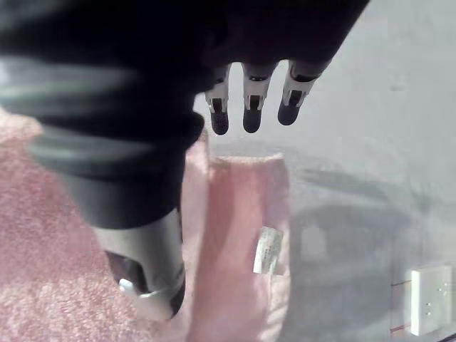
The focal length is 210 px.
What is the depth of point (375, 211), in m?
0.247
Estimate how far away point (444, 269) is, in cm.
28.0
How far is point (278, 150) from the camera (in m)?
0.212
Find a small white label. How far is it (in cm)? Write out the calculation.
Position in the image: (267, 251)
Edge pixels: (262, 274), (273, 228)
Size in pixels = √((273 − 262)² + (274 − 228)²) = 47 px
Actual size ≈ 3.8 cm
Distance = focal length × actual size / size in pixels = 210 × 3.8 / 47 = 17.0 cm
